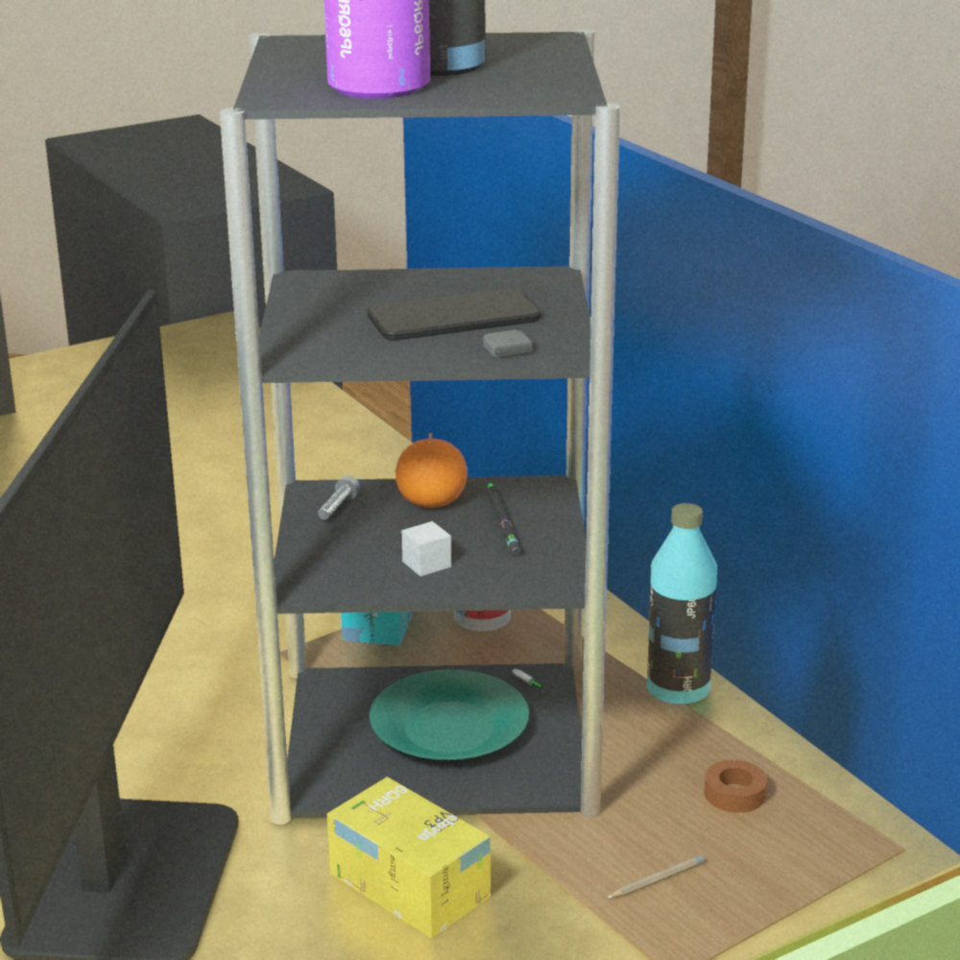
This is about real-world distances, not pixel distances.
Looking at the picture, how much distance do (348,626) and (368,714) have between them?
15.5 centimetres

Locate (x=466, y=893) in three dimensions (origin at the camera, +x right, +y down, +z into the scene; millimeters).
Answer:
(-12, 358, 1591)

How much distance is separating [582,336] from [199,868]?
1.918ft

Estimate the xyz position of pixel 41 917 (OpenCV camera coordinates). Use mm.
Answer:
(-379, 378, 1588)

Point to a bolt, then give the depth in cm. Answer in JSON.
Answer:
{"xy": [341, 494], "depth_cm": 177.7}

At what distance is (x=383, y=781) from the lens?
5.453 feet

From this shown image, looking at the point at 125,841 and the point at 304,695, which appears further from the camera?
the point at 304,695

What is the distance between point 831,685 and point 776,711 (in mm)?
138

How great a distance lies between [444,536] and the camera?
166.7cm

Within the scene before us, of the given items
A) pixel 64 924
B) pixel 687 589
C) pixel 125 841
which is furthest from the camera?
pixel 687 589

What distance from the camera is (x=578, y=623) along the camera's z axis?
1.92m

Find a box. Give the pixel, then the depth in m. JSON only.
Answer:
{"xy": [409, 856], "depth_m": 1.566}

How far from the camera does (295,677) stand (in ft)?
6.35

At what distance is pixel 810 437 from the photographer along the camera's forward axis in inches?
87.30

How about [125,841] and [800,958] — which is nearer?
[800,958]

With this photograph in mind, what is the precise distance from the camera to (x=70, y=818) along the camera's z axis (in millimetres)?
1461

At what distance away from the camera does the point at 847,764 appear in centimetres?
231.3

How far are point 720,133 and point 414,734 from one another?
7.774 ft

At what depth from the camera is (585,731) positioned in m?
1.68
